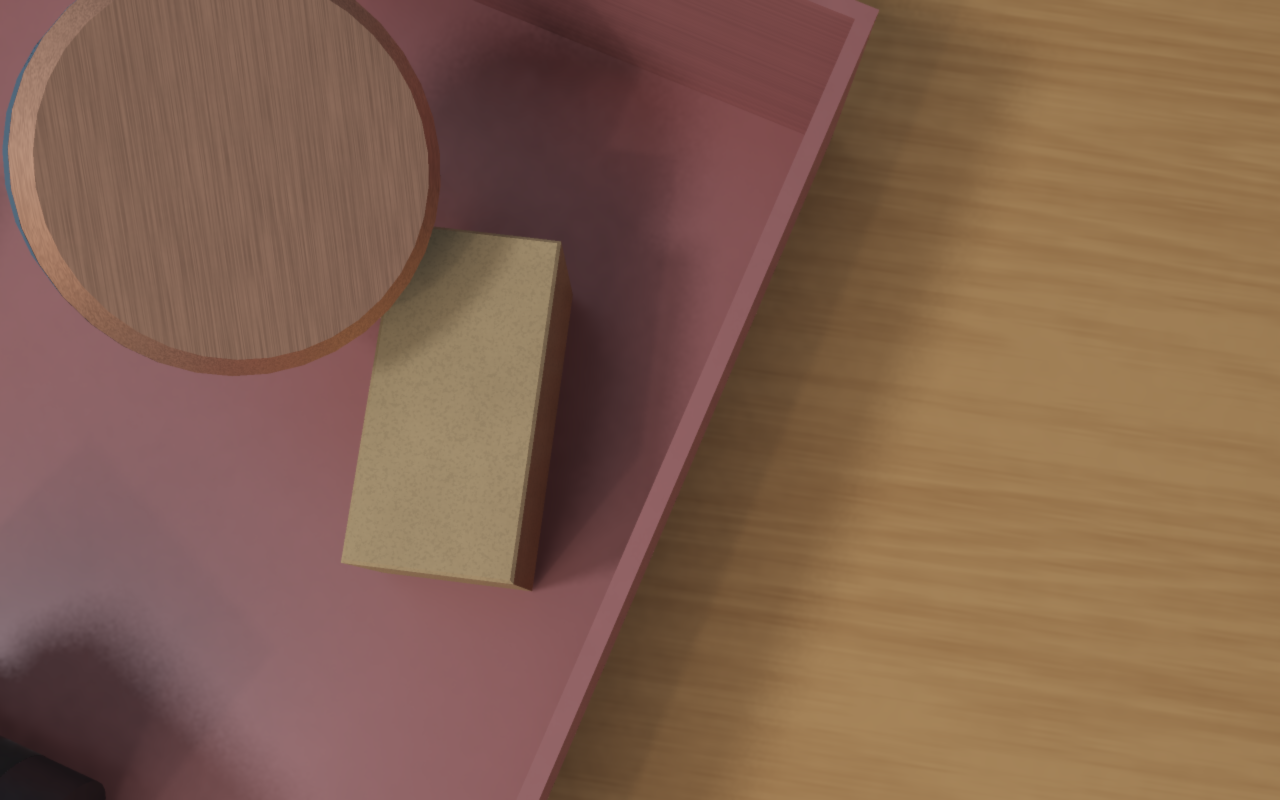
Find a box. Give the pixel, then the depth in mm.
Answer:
(463, 413), 300 mm

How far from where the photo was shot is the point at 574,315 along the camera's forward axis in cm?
35.6

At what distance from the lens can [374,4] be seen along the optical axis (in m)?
0.37

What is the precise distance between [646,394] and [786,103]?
0.09 m

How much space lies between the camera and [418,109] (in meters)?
0.28

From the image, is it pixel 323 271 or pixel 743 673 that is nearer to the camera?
pixel 323 271

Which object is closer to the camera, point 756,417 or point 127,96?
point 127,96

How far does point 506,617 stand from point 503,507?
0.06m

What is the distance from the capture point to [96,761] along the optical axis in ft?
1.10

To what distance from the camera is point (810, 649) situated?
0.34 metres

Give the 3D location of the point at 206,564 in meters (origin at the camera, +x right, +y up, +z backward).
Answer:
(-0.114, -0.043, -0.344)

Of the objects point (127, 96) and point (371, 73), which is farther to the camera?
point (371, 73)

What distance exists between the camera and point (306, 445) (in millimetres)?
350

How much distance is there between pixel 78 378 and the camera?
1.159 feet

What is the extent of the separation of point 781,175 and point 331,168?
140mm

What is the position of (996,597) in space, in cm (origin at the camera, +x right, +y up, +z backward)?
(9.4, -5.2, -34.5)

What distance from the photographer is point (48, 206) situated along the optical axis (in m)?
0.25

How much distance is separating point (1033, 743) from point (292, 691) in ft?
0.63
